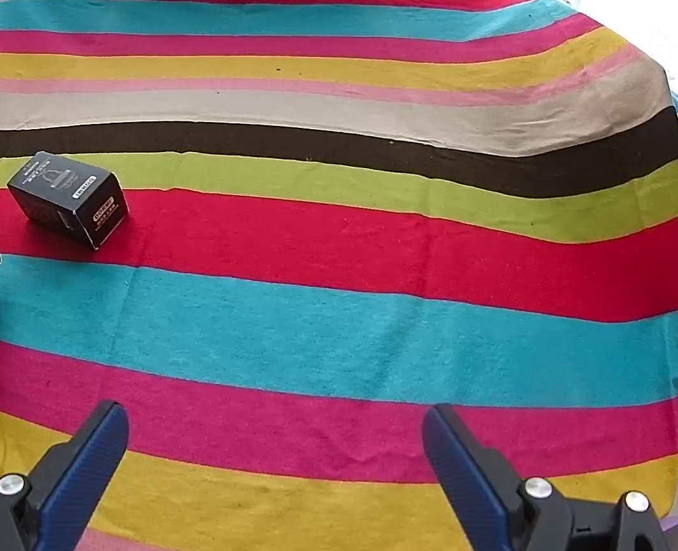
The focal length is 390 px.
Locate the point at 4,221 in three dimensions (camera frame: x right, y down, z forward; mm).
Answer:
(-255, -46, 220)

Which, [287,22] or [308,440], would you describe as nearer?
[308,440]

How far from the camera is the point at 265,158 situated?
0.926 feet

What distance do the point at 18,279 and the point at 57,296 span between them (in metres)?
0.041

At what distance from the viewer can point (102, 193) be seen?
203 mm

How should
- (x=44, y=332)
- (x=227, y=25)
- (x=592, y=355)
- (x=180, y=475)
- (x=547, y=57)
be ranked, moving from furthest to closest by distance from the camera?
(x=227, y=25) → (x=547, y=57) → (x=592, y=355) → (x=44, y=332) → (x=180, y=475)

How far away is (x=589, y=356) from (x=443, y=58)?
1.063ft

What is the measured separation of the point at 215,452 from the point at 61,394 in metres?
0.092

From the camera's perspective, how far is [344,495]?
0.165 metres

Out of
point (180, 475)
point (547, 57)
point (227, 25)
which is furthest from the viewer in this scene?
point (227, 25)

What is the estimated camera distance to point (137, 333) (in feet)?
0.631

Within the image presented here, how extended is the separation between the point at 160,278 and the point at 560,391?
253 millimetres

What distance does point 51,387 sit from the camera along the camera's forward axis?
0.544 ft

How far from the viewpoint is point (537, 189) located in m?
0.301

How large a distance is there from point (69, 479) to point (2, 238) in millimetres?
253

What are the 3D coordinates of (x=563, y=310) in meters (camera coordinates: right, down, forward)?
(0.159, 0.022, 0.243)

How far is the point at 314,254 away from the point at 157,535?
179 millimetres

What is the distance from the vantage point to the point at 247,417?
179mm

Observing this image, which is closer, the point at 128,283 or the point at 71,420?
the point at 71,420

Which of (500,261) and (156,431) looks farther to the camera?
(500,261)

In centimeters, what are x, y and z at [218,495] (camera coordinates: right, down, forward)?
(-5.3, 10.2, 15.5)

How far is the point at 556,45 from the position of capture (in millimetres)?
316

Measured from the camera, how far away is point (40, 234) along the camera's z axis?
8.58 inches
